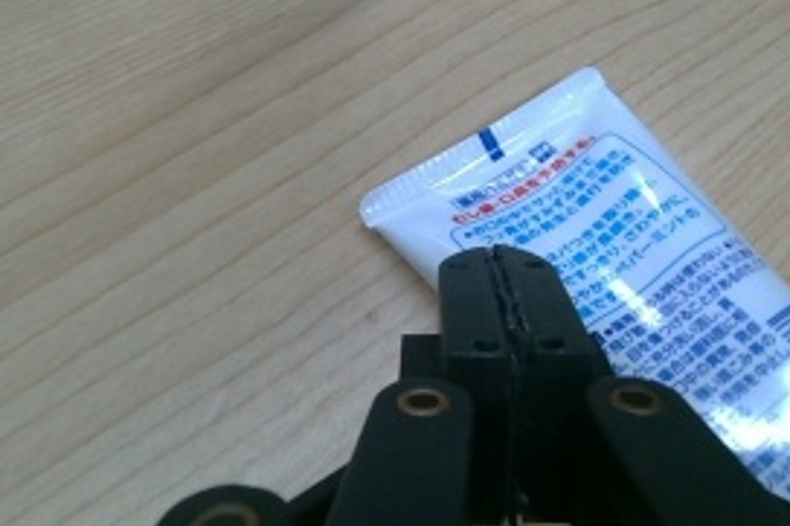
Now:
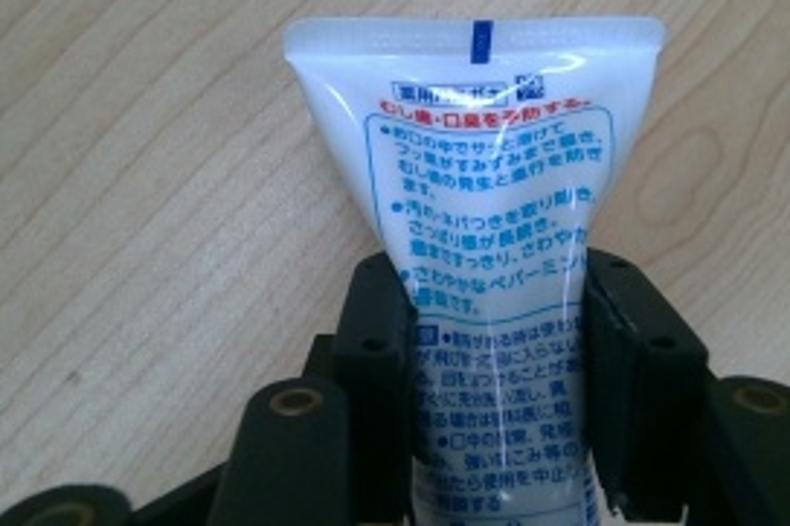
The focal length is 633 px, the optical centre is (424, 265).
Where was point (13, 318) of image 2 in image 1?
[328, 254]
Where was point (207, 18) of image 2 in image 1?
[531, 54]
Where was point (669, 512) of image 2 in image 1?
on the gripper
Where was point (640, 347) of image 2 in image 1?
on the gripper
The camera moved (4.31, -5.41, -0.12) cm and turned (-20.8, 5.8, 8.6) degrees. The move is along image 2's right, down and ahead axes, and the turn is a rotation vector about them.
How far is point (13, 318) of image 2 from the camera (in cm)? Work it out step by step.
In image 1: (328, 254)
Lens distortion: small
Corrected for the turn = (328, 254) rotated by (20.8, -5.8, -8.6) degrees = (232, 31)
Shift in y = 31 − 318 = -287 px
Pixels from centre = 31 − 265 = -234 px
Depth = (focal length × move down − pixels from centre × move ahead) ÷ shift = (633 × (-5.41) − (-234) × (-0.12)) ÷ (-287) = (-3424.53 − 28.08) ÷ (-287) = -3452.61 ÷ (-287) = 12.0 cm
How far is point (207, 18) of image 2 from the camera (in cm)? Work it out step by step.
In image 1: (531, 54)
Lens distortion: small
Corrected for the turn = (531, 54) rotated by (20.8, -5.8, -8.6) degrees = (423, -260)
Shift in y = -260 − 18 = -278 px
Pixels from centre = -260 − 265 = -525 px
Depth = (focal length × move down − pixels from centre × move ahead) ÷ shift = (633 × (-5.41) − (-525) × (-0.12)) ÷ (-278) = (-3424.53 − 63) ÷ (-278) = -3487.53 ÷ (-278) = 12.5 cm
